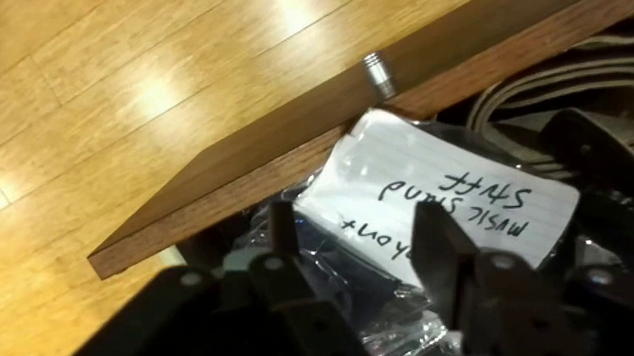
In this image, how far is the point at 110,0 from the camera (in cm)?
122.6

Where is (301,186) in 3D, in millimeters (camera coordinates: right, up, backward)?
(-8, -4, -272)

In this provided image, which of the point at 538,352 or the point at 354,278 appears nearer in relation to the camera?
the point at 538,352

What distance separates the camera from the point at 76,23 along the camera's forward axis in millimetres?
1246

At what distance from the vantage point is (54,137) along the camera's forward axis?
1.331 meters

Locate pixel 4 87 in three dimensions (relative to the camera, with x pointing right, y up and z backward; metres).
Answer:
(-0.777, 0.226, -1.304)

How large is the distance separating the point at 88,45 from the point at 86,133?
0.214m

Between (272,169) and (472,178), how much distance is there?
0.293 ft

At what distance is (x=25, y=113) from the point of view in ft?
4.328

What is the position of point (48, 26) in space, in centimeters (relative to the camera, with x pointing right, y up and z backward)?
(-63.4, 35.9, -125.2)

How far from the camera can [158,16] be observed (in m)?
1.233

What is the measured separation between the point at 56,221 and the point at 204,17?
2.171 feet

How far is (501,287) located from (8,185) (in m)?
1.516

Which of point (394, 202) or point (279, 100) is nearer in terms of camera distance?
point (394, 202)

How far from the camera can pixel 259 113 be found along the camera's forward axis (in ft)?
4.223

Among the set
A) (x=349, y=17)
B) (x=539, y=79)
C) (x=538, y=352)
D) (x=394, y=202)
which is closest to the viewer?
(x=538, y=352)

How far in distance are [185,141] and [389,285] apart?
43.32 inches

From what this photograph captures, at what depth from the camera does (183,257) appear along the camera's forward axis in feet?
1.006

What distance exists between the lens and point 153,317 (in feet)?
0.339

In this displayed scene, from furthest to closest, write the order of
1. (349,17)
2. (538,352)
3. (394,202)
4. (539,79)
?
(349,17), (539,79), (394,202), (538,352)

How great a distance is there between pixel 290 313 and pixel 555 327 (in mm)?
46

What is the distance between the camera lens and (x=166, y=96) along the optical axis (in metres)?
1.287
